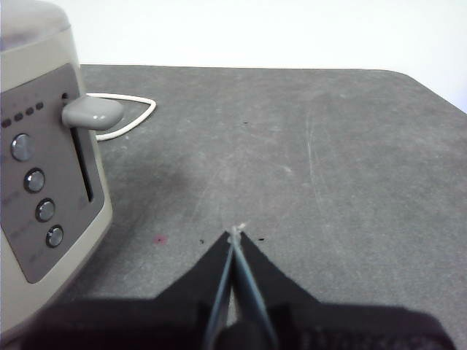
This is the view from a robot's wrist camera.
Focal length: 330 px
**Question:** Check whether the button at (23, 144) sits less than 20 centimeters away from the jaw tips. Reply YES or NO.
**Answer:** YES

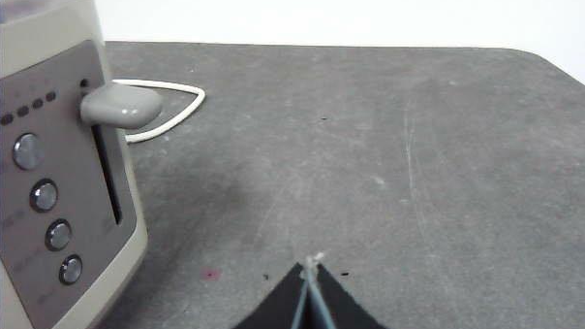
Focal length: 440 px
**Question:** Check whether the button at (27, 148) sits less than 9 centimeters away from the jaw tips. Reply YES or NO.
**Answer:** NO

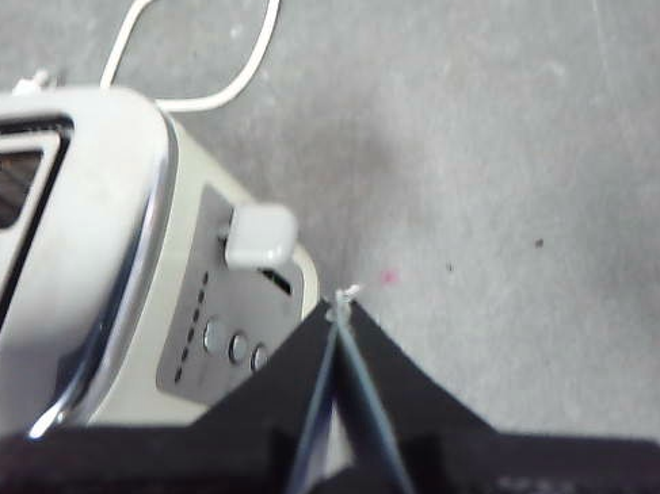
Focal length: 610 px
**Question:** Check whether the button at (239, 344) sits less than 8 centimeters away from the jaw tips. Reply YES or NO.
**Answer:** NO

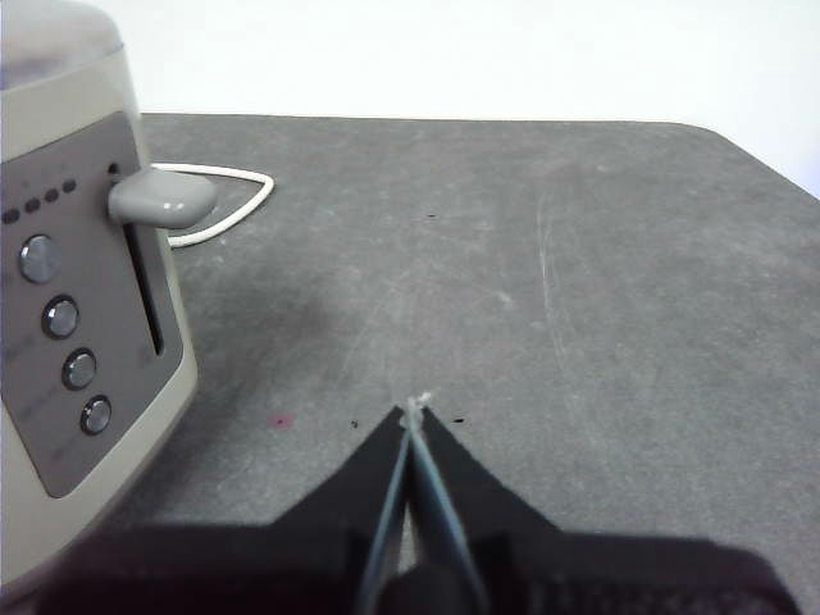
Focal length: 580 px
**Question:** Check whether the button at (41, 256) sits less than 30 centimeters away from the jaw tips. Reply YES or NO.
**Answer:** YES

